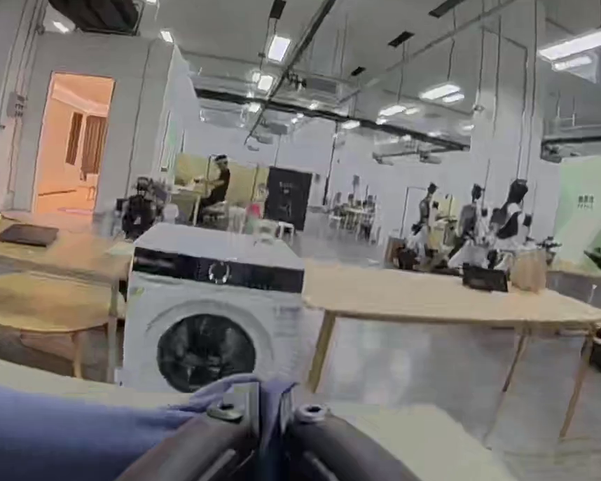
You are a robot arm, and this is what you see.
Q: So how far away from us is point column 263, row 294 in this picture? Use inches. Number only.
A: 48.4
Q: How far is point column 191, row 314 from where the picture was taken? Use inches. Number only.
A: 46.1
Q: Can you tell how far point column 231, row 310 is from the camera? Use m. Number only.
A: 1.205
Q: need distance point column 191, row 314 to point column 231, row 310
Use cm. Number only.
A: 12.3
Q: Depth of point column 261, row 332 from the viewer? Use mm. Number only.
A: 1235
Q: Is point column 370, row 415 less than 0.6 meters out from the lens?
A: no
